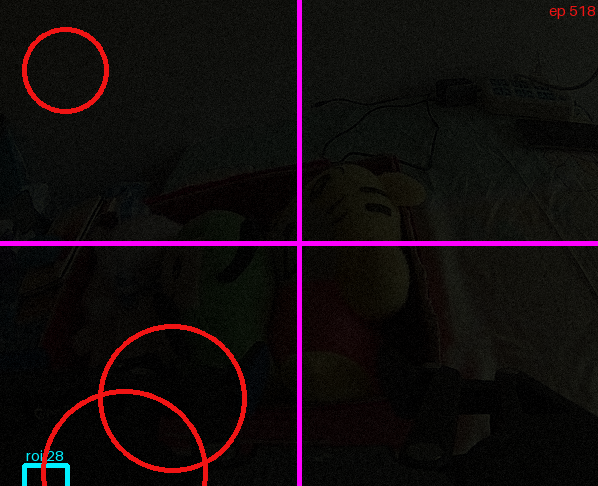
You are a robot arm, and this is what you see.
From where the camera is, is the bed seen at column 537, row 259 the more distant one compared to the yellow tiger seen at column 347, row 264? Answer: Yes
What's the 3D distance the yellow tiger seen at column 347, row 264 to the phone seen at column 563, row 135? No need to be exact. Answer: 479 mm
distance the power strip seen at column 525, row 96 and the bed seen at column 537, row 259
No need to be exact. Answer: 343 mm
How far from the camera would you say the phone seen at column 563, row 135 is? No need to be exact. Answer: 422 mm
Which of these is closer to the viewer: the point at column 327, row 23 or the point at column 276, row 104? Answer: The point at column 327, row 23
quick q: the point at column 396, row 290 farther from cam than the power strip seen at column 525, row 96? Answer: No
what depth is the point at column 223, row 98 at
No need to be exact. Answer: 629 mm
